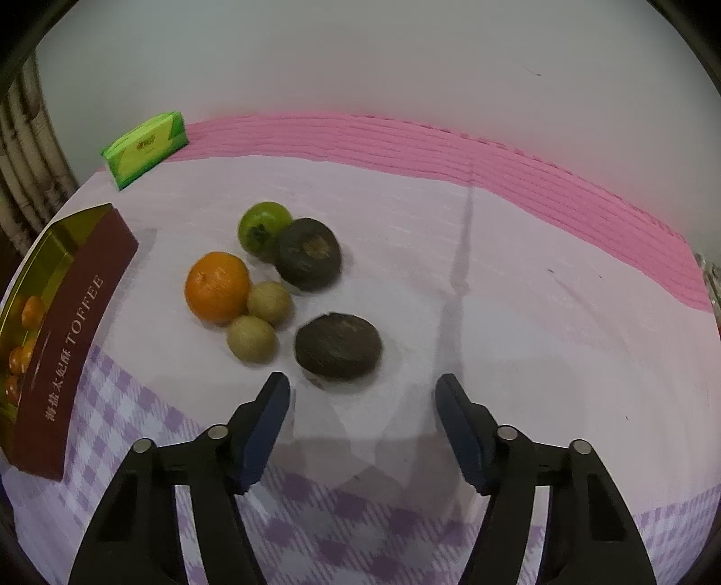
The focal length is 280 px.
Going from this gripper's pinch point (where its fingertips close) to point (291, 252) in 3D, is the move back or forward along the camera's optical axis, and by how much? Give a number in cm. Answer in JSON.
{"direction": "forward", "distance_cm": 2.0}

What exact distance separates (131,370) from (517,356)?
24.2 cm

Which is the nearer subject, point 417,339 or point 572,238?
point 417,339

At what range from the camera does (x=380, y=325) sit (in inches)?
6.07

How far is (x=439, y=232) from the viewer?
0.194 m

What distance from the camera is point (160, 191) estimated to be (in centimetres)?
24.3

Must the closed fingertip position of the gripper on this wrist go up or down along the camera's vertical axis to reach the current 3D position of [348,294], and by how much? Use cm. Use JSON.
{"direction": "up", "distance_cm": 4.3}

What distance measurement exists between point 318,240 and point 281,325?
53 millimetres

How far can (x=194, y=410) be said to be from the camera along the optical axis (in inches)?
4.87

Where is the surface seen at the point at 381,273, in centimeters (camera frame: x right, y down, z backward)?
(1.2, -2.0, -17.3)

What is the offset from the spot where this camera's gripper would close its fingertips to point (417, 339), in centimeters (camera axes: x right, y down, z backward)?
(2.9, -1.8, -2.0)

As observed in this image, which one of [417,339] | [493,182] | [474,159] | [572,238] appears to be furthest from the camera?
[474,159]

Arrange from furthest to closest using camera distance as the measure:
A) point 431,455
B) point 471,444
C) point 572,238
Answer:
1. point 572,238
2. point 431,455
3. point 471,444

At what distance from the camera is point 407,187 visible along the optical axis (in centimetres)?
22.6

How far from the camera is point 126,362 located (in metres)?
0.134

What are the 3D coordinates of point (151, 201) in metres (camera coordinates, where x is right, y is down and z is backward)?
(-0.240, -0.119, -0.233)

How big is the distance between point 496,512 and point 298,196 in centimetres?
23.8

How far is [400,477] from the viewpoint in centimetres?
11.1

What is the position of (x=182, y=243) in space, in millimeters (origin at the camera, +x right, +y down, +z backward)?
(-148, -52, -191)

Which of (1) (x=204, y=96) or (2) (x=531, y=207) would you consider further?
(1) (x=204, y=96)

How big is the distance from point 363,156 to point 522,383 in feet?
0.818

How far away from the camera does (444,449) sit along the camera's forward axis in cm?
11.7

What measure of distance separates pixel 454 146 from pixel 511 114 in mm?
103

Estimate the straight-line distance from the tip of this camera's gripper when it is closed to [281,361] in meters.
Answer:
0.046

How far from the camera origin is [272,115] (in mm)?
341

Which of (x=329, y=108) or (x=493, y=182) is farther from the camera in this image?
(x=329, y=108)

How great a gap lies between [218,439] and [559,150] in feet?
1.474
